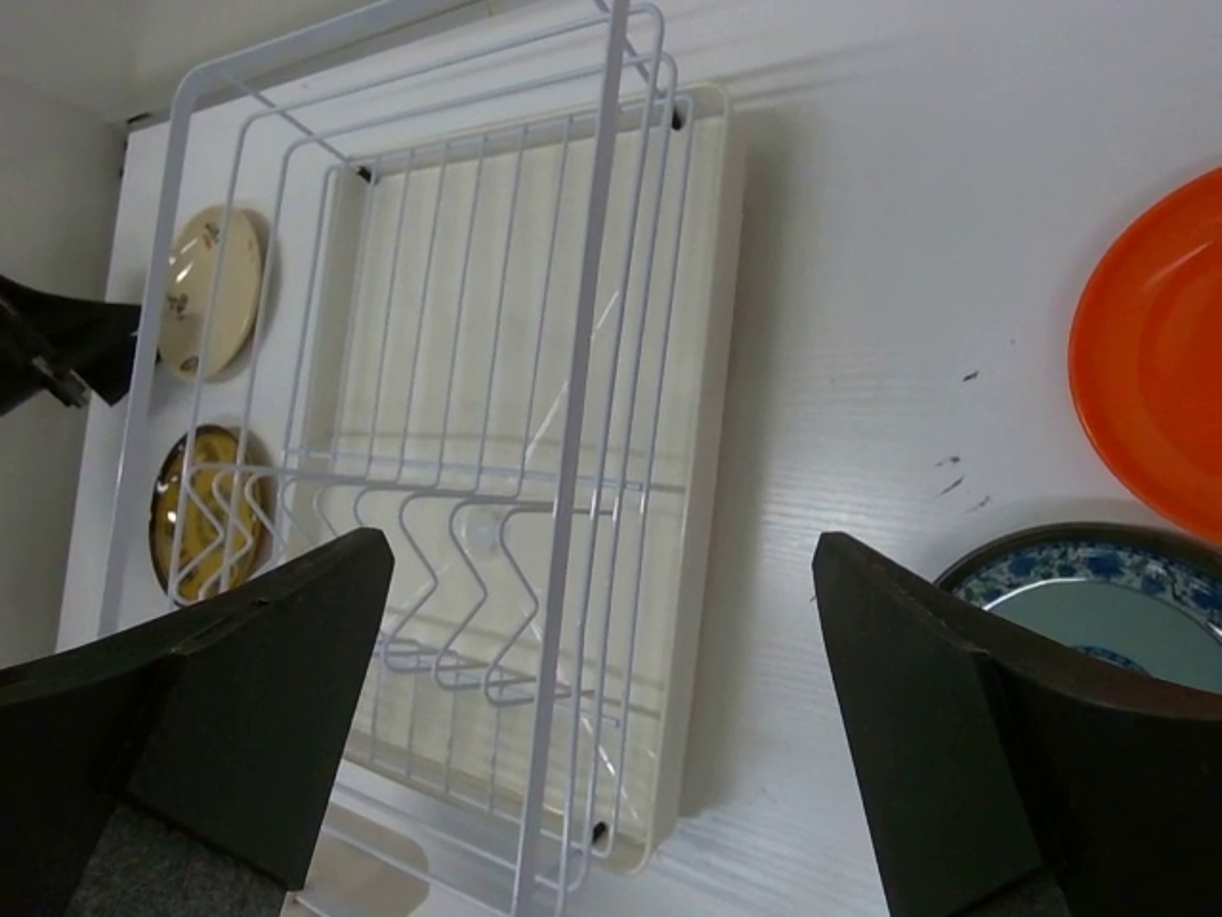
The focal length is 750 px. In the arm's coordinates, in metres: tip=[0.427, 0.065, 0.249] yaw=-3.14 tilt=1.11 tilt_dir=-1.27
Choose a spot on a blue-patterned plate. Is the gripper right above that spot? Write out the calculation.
Blue-patterned plate: pixel (1121, 593)
Going straight down, the gripper lands at: (875, 563)
Gap right in the image ≈ 0.095 m
Gap up in the image ≈ -0.012 m
Image right, in the arm's axes = (cos(yaw), sin(yaw)) = (cos(-3.14), sin(-3.14)) = (-1.000, -0.002)
Image up, in the arm's axes = (-sin(yaw), cos(yaw)) = (0.002, -1.000)
Move = gap right × image right + gap up × image up = 0.095 × (-1.000, -0.002) + (-0.012) × (0.002, -1.000) = (-0.095, 0.012) m
Goal = tip + move = (0.427, 0.065) + (-0.095, 0.012) = (0.332, 0.077) m
Distance to move = √((-0.095)² + 0.012²) = 0.096 m
Lined up (within 0.02 m)? 0.096 ≥ 0.02, so no
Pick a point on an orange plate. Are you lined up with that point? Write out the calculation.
Orange plate: pixel (1148, 323)
Going straight down, the gripper lands at: (875, 563)
Gap right in the image ≈ 0.112 m
Gap up in the image ≈ 0.092 m
Image right, in the arm's axes = (cos(yaw), sin(yaw)) = (cos(-3.14), sin(-3.14)) = (-1.000, -0.002)
Image up, in the arm's axes = (-sin(yaw), cos(yaw)) = (0.002, -1.000)
Move = gap right × image right + gap up × image up = 0.112 × (-1.000, -0.002) + 0.092 × (0.002, -1.000) = (-0.112, -0.092) m
Goal = tip + move = (0.427, 0.065) + (-0.112, -0.092) = (0.315, -0.027) m
Distance to move = √((-0.112)² + (-0.092)²) = 0.145 m
Lined up (within 0.02 m)? 0.145 ≥ 0.02, so no
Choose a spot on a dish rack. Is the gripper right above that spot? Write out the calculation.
Dish rack: pixel (482, 371)
Going straight down, the gripper lands at: (875, 563)
Gap right in the image ≈ -0.220 m
Gap up in the image ≈ 0.114 m
Image right, in the arm's axes = (cos(yaw), sin(yaw)) = (cos(-3.14), sin(-3.14)) = (-1.000, -0.002)
Image up, in the arm's axes = (-sin(yaw), cos(yaw)) = (0.002, -1.000)
Move = gap right × image right + gap up × image up = -0.220 × (-1.000, -0.002) + 0.114 × (0.002, -1.000) = (0.220, -0.114) m
Goal = tip + move = (0.427, 0.065) + (0.220, -0.114) = (0.647, -0.049) m
Distance to move = √(0.220² + (-0.114)²) = 0.248 m
Lined up (within 0.02 m)? 0.248 ≥ 0.02, so no
